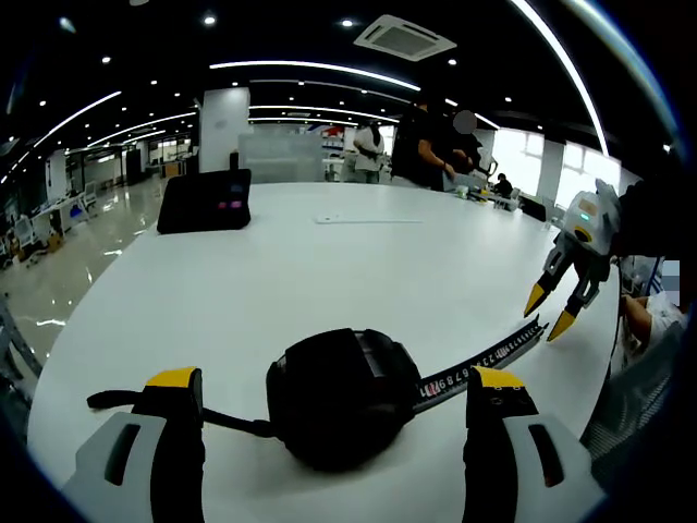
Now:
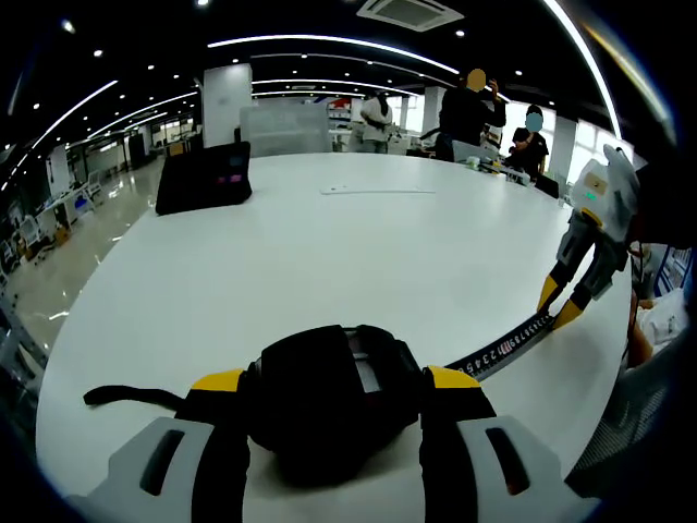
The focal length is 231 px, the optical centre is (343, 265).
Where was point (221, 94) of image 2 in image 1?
[219, 117]
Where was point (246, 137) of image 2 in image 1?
[244, 164]
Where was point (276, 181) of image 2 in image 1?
[273, 208]
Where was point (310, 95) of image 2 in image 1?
[305, 122]
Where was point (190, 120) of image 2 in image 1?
[187, 140]
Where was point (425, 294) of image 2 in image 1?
[415, 314]
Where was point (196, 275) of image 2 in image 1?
[200, 293]
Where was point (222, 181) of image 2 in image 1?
[223, 206]
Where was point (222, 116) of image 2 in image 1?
[219, 139]
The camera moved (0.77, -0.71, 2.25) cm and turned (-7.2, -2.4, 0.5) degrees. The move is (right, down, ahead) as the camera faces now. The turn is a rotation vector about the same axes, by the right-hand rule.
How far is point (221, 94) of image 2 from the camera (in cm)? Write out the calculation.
In image 1: (219, 117)
Lens distortion: too large to triangulate
Depth by eye ≈ 311.3 cm
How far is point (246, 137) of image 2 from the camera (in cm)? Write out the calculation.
In image 1: (244, 164)
Lens distortion: too large to triangulate
Depth by eye ≈ 90.3 cm
